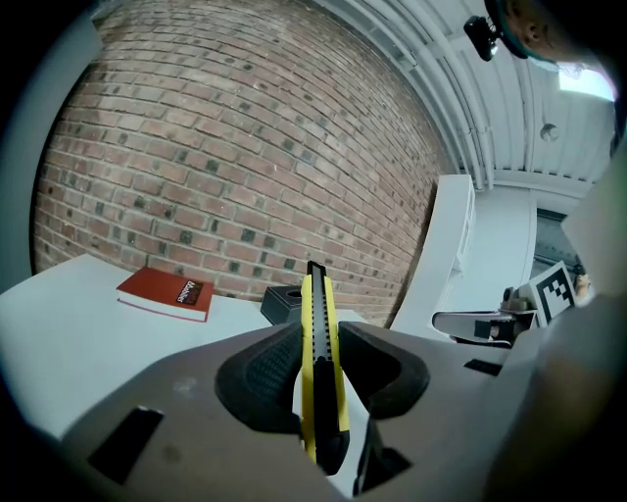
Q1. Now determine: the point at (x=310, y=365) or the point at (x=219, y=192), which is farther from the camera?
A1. point at (x=219, y=192)

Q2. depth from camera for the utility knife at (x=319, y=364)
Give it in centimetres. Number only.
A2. 8.5

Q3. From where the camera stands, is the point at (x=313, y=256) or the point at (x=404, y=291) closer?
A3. point at (x=313, y=256)

